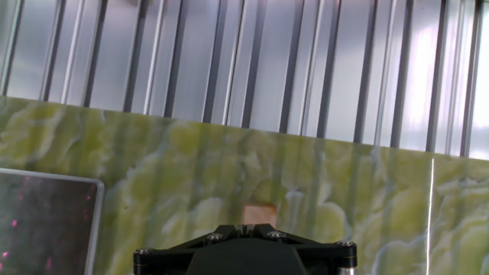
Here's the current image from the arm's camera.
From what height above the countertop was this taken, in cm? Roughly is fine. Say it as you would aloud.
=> Thirty-five centimetres
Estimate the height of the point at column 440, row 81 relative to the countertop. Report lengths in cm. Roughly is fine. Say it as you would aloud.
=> Zero centimetres
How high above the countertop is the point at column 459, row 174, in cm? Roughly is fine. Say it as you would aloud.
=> Zero centimetres
